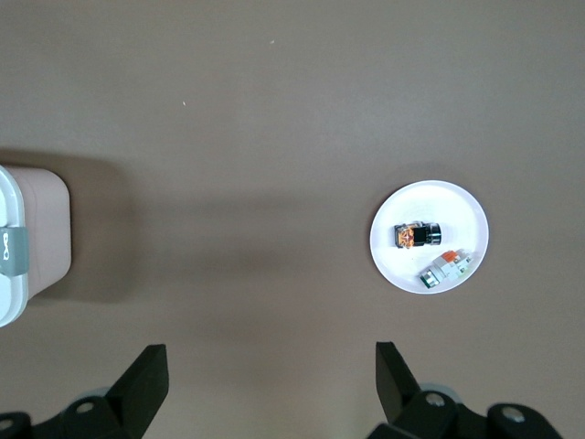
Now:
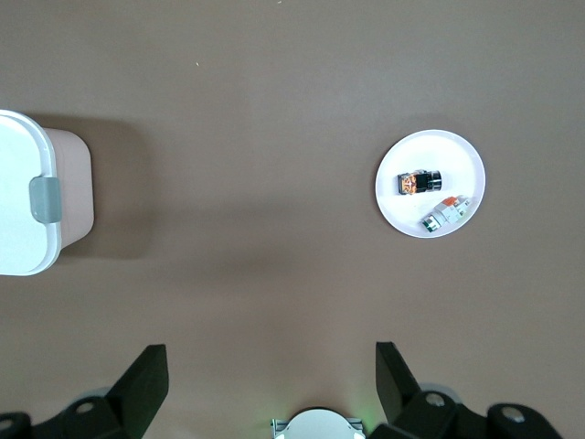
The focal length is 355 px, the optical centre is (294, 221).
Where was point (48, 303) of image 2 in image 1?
[20, 346]
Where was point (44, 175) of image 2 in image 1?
[10, 225]
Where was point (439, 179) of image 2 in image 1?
[438, 233]
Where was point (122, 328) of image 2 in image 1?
[98, 375]
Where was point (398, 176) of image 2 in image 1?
[395, 228]
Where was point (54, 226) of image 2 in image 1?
[20, 278]
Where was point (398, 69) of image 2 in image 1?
[396, 115]
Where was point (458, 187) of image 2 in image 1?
[459, 240]
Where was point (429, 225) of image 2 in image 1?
[426, 281]
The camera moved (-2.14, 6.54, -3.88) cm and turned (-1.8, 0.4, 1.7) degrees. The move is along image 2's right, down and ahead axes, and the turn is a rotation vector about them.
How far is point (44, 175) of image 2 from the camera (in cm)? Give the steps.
In image 1: (10, 225)
Lens distortion: small
Corrected for the turn = (10, 225) rotated by (1.8, -0.4, -1.7) degrees = (6, 222)
Disparity in y = 222 - 175 = 47 px
Pixels from centre = 222 - 221 = 1 px
Depth = (focal length * move down - pixels from centre * move ahead) / disparity = (355 * 6.54 - 1 * (-3.88)) / 47 = (2321.7 - (-3.88)) / 47 = 2325.58 / 47 = 49.5 cm
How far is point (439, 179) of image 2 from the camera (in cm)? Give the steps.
In image 1: (438, 233)
Lens distortion: small
Corrected for the turn = (438, 233) rotated by (1.8, -0.4, -1.7) degrees = (435, 218)
Disparity in y = 218 - 179 = 39 px
Pixels from centre = 218 - 221 = -3 px
Depth = (focal length * move down - pixels from centre * move ahead) / disparity = (355 * 6.54 - (-3) * (-3.88)) / 39 = (2321.7 - 11.64) / 39 = 2310.06 / 39 = 59.2 cm
